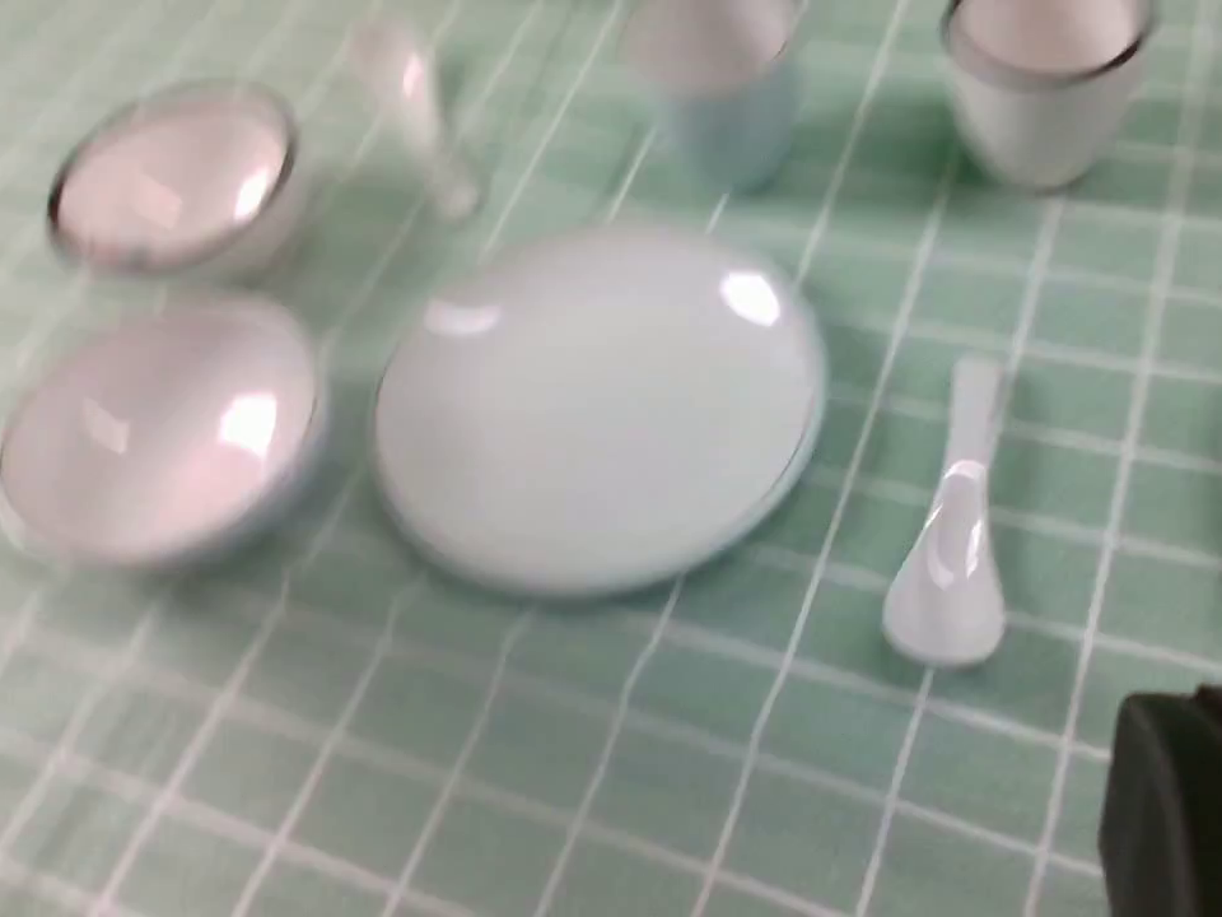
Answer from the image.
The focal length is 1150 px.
Input: Does the round white ceramic plate at pixel (605, 380) fit in 30 cm of space side to side? Answer yes or no.
Output: yes
Input: Distance, the round white ceramic plate at pixel (605, 380) to the spoon at pixel (945, 600)?
Output: I'd say 16.8 cm.
Input: As seen in the photo, which lies farther from the camera: the round white ceramic plate at pixel (605, 380) or the spoon at pixel (945, 600)?
Output: The round white ceramic plate.
